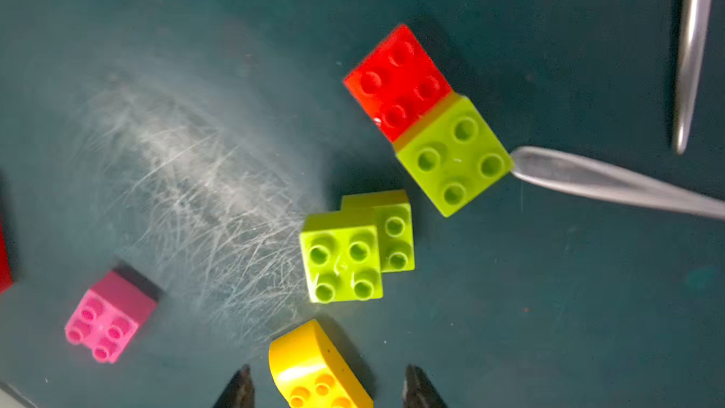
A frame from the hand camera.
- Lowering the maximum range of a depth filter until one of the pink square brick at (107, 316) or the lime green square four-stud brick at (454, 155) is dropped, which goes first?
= the pink square brick
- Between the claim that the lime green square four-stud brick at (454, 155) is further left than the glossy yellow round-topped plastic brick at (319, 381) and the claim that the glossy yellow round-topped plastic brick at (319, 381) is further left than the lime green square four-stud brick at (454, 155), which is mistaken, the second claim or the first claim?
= the first claim
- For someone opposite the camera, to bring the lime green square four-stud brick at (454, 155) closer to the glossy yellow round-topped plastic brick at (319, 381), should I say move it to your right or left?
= right
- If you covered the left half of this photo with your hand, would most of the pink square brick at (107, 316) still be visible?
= no
